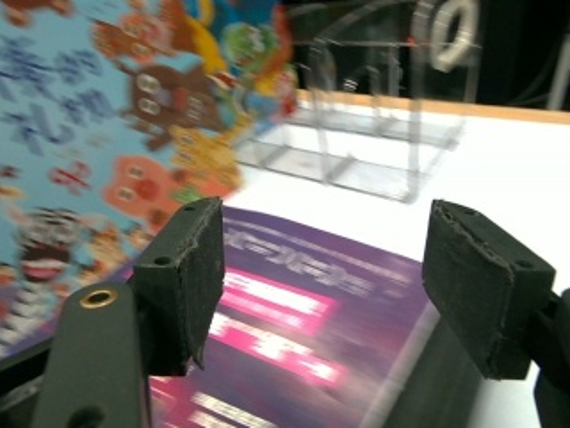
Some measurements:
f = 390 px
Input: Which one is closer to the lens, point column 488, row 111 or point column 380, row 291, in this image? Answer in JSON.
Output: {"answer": "point column 380, row 291"}
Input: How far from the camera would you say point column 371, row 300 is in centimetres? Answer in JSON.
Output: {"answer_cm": 18.1}
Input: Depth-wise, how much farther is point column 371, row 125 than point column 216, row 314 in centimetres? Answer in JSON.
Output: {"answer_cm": 23.6}
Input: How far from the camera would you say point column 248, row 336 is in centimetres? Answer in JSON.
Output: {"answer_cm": 17.7}
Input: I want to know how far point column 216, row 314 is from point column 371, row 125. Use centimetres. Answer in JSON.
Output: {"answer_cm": 30.6}
